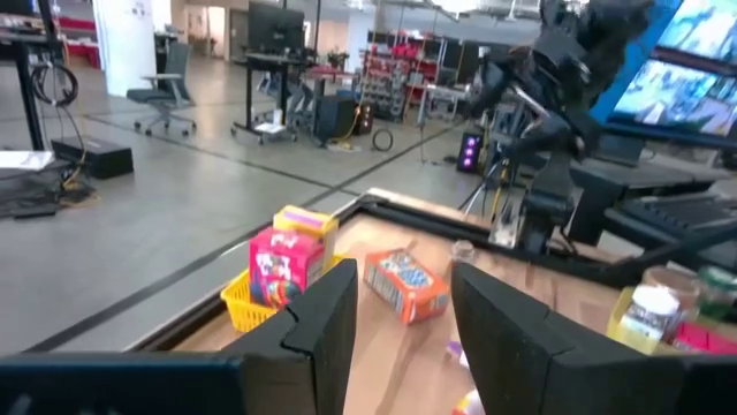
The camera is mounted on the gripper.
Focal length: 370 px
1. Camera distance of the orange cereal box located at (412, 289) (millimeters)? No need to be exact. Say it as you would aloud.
Four hundred seventy-seven millimetres.
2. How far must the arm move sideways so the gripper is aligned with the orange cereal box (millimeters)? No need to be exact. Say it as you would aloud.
Forty-one millimetres right.
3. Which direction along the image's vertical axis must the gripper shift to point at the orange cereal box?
Down.
